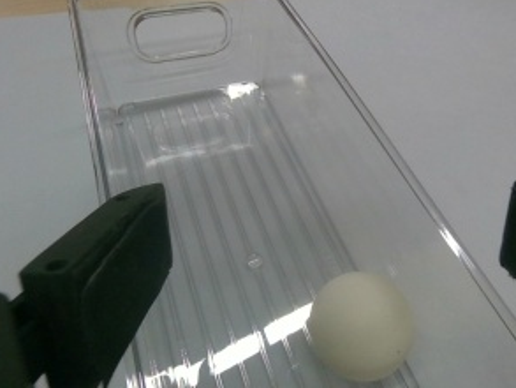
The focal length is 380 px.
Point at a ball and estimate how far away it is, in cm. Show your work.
Pixel: (360, 325)
Endpoints: (322, 288), (398, 364)
Apparent size = sqrt((398 - 322)^2 + (364 - 288)^2) = 107 px
Physical size: about 3.9 cm
Depth = focal length * physical size / apparent size = 380 * 3.9 / 107 = 13.9 cm
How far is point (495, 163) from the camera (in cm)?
24.7
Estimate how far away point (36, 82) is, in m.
0.237
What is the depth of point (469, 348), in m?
0.175
